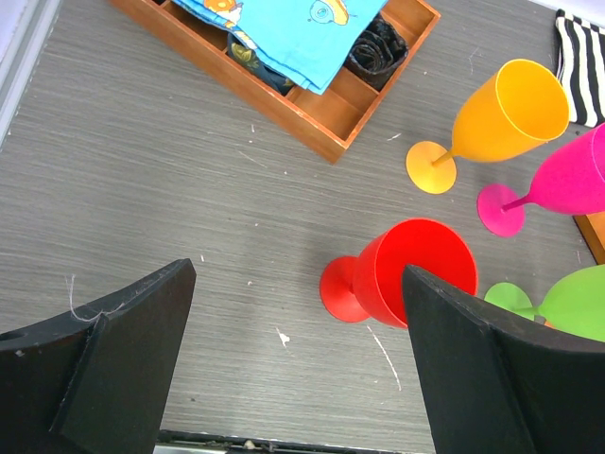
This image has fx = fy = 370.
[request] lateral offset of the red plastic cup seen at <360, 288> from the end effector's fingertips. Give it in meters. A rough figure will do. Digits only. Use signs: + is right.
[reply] +0.05
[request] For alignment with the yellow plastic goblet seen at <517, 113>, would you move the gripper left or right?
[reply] right
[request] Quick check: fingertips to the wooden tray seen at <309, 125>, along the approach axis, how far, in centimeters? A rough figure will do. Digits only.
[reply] 27
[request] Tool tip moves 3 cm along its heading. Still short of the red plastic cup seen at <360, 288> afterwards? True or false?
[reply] true
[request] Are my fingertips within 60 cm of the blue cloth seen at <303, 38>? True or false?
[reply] true
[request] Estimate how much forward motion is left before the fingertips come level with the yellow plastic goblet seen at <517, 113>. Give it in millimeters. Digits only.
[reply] 258
